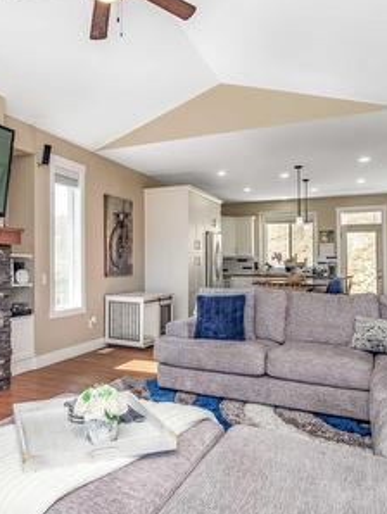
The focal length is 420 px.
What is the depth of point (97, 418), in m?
1.57
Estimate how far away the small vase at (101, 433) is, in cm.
155.8
